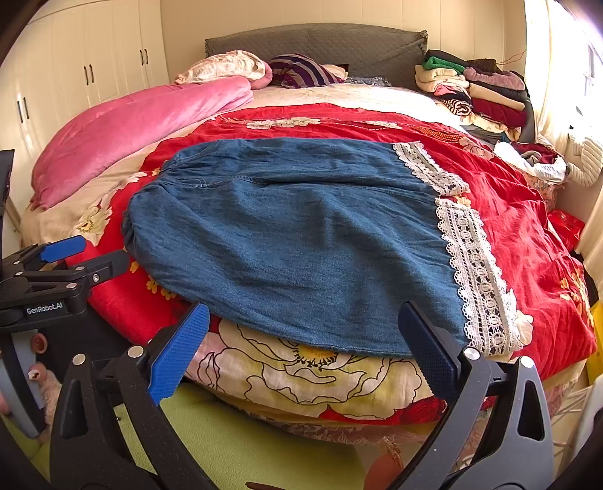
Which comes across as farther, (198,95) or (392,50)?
(392,50)

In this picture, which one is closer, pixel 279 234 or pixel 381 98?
pixel 279 234

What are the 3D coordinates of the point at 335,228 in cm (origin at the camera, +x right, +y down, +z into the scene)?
(3.6, -1.2, 23.4)

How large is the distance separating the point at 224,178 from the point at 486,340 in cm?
37.6

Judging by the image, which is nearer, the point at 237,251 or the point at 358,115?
the point at 237,251

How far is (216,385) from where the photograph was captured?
0.17m

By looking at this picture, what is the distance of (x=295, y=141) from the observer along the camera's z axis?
15.27 inches

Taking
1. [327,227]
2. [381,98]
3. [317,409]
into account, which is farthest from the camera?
[381,98]

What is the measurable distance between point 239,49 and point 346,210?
2414 millimetres

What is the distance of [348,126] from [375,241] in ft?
1.30

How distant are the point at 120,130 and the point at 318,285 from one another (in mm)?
813

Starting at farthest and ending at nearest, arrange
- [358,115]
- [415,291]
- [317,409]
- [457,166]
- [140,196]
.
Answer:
[358,115] → [457,166] → [140,196] → [415,291] → [317,409]

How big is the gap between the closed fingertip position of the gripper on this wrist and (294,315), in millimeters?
58

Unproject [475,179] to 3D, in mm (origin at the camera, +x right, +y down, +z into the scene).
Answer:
(294, -103, 302)

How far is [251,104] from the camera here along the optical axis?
0.94m

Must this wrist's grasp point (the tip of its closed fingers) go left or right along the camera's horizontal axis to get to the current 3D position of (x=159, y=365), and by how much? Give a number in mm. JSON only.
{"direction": "left", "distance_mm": 50}

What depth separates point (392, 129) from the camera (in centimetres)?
48.7

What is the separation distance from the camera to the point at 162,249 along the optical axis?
0.705ft

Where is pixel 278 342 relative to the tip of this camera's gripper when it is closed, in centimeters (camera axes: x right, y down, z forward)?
(-1.9, 4.6, 4.7)

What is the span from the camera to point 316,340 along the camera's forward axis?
0.17 metres

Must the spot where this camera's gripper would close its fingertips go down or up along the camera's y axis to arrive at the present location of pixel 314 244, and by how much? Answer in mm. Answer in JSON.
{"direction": "up", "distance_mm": 33}

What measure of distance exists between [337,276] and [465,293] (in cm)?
12.7

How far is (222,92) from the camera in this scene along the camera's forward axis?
2.674 ft

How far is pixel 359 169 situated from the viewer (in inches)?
13.45

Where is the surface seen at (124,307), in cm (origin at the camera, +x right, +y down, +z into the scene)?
(-19.4, 7.4, 19.3)

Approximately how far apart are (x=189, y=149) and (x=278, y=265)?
0.34 m

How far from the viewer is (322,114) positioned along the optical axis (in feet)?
2.07
